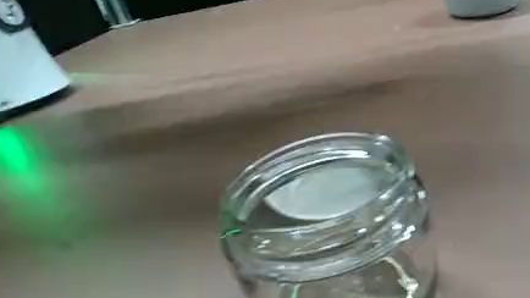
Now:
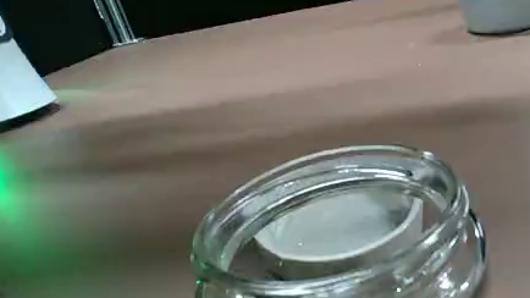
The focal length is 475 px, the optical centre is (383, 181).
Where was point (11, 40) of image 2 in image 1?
[29, 29]
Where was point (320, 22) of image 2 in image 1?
[312, 4]
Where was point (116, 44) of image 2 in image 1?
[114, 26]
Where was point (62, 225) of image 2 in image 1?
[106, 191]
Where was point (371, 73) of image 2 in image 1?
[362, 56]
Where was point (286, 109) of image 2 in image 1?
[287, 89]
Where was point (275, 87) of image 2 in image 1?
[275, 69]
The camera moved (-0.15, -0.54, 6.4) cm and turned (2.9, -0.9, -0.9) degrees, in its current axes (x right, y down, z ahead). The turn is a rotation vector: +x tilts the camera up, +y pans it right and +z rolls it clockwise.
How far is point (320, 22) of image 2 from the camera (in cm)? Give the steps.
Same point in image 1: (312, 4)
Lens distortion: small
With the camera's turn undone = (312, 4) rotated by (-2.9, 0.9, 0.9) degrees = (323, 30)
Disparity in y = 30 - 22 = 8 px, too small to triangulate
Depth by eye ~ 91.8 cm
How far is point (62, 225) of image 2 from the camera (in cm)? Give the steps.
Same point in image 1: (106, 191)
Lens distortion: small
With the camera's turn undone = (106, 191) rotated by (-2.9, 0.9, 0.9) degrees = (115, 211)
Disparity in x = 115 - 62 = 53 px
Pixels from centre = 115 - 383 = -268 px
Depth = (focal length * move right - pixels from centre * move ahead) / disparity = (475 * (-0.15) - (-268) * 6.4) / 53 = (-71.25 - (-1715.2)) / 53 = 1643.95 / 53 = 31.0 cm
